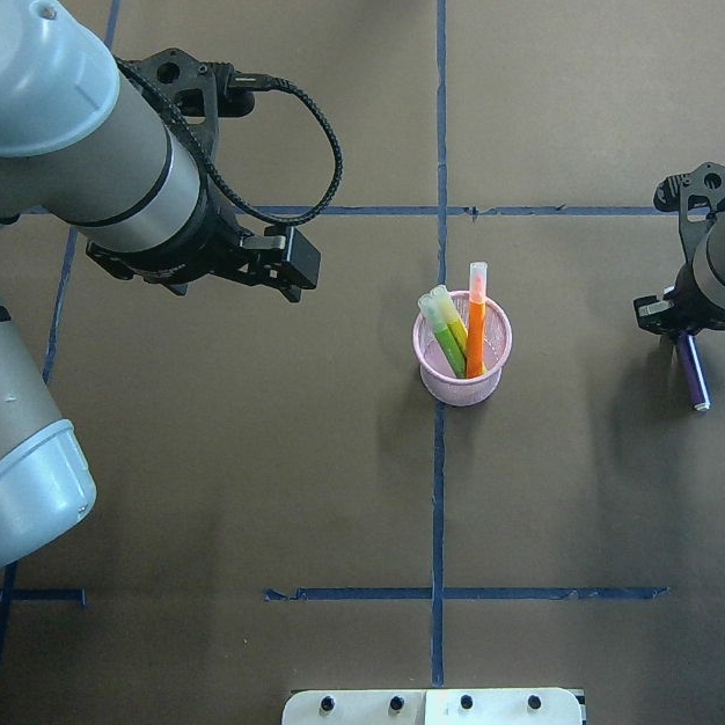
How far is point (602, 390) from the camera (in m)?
0.825
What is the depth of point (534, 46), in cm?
97.8
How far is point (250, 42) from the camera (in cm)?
97.8
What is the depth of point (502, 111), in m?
0.944
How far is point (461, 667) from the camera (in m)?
0.735
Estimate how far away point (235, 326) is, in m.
0.851
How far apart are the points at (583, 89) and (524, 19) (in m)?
0.120
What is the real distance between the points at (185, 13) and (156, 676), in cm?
74.2
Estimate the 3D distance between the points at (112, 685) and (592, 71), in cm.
81.6
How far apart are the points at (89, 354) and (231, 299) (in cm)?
15.1
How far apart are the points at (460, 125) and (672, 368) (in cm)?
36.5
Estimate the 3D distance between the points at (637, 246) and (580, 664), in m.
0.429
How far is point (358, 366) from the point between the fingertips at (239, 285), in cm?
22.5
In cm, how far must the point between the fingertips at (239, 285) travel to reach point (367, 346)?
23.0
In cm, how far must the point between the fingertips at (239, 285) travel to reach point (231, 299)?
23.6
